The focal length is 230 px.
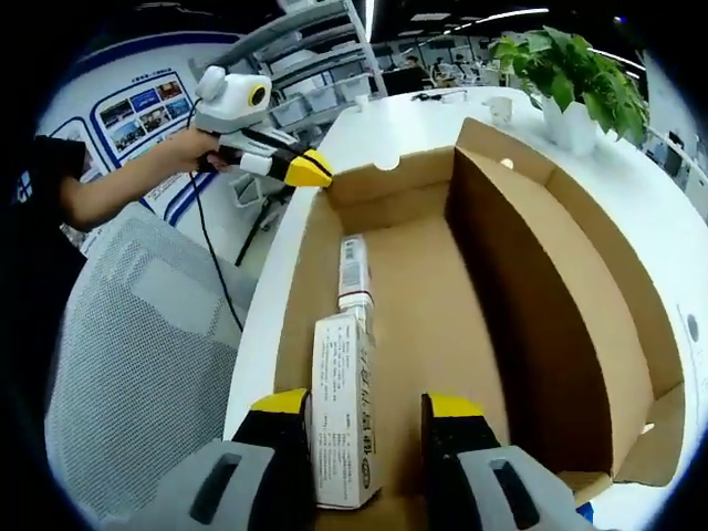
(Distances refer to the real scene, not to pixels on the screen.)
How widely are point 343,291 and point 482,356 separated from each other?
129mm

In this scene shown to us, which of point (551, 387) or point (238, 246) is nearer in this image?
point (551, 387)

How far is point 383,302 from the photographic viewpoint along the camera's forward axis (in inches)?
8.67

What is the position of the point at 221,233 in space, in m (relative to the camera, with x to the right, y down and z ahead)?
(-1.134, -0.401, 1.579)

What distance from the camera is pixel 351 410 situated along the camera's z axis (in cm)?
10.9

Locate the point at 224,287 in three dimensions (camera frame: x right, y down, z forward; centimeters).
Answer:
(-18.7, 0.3, 27.2)

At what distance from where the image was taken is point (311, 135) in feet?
7.57

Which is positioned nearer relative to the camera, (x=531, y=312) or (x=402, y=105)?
(x=531, y=312)

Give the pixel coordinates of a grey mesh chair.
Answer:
[127, 366]

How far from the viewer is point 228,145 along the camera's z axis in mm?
177

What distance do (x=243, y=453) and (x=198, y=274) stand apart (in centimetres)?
27.3

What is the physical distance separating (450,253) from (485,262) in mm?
43

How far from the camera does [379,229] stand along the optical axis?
0.932ft

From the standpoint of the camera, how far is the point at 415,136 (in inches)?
18.79

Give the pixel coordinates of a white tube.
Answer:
[354,269]

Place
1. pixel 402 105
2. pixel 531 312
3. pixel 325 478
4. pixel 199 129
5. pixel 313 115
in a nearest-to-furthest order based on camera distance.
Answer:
1. pixel 325 478
2. pixel 531 312
3. pixel 199 129
4. pixel 402 105
5. pixel 313 115

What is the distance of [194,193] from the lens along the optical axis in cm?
129.2

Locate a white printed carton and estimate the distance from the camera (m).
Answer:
(345, 412), 0.109 m

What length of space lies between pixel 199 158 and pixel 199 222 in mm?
1568

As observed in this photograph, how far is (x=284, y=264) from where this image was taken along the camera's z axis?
0.31 m
